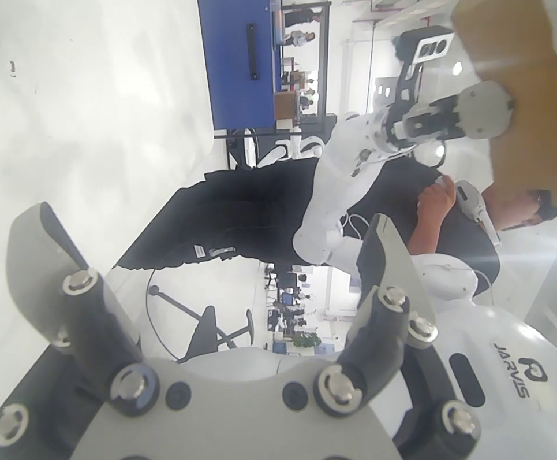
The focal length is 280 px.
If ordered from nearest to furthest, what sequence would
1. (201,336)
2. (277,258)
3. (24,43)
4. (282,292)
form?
1. (24,43)
2. (277,258)
3. (201,336)
4. (282,292)

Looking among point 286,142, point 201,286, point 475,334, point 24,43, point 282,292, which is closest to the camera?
point 24,43

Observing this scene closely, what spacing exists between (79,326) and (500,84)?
15.53 inches

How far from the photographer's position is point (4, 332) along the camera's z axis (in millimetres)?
171

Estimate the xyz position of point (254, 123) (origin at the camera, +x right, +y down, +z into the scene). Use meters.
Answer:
(-0.068, -0.311, 0.788)

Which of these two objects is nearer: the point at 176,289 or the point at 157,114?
the point at 157,114

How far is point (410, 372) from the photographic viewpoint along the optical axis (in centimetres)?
8.7

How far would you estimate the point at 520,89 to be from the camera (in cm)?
27.3

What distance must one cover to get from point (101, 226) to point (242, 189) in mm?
663

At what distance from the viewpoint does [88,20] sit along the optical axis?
230 mm

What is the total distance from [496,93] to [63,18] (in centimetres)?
43.0

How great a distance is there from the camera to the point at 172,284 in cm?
198.2

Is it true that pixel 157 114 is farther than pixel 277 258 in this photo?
No

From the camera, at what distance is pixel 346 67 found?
6.623 meters

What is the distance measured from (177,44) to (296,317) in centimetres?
644.0

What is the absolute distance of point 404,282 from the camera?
10.2 cm

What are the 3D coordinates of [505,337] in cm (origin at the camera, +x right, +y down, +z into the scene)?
(31.3, 14.8, 41.5)

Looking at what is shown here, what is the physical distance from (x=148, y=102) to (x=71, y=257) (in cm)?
36.6

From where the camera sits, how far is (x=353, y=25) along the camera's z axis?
6.227 m

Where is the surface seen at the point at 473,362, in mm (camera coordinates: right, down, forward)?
(258, 175, 400)

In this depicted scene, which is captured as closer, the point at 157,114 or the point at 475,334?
the point at 157,114

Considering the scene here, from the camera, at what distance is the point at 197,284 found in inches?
97.90

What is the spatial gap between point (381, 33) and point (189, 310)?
25.051 ft
